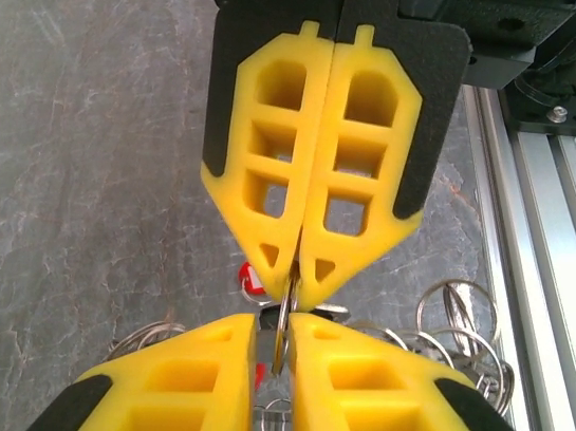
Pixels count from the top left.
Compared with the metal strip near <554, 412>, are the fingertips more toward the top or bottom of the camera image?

Top.

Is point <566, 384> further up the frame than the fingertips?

No.

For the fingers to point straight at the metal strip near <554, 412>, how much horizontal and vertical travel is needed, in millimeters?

Right 146 millimetres, down 130 millimetres.

